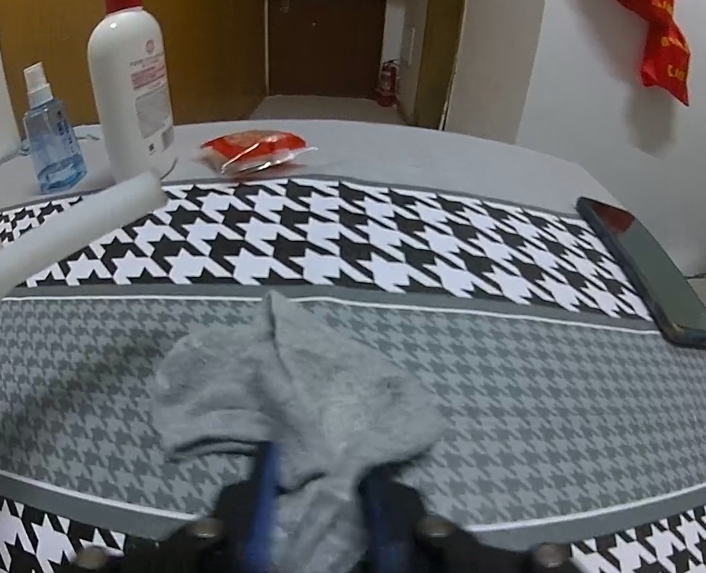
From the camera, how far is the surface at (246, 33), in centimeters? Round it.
238
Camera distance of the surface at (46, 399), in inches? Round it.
5
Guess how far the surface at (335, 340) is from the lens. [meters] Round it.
0.14
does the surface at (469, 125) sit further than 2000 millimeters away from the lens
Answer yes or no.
no
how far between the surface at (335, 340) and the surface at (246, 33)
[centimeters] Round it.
306
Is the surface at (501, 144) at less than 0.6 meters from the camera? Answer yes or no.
yes
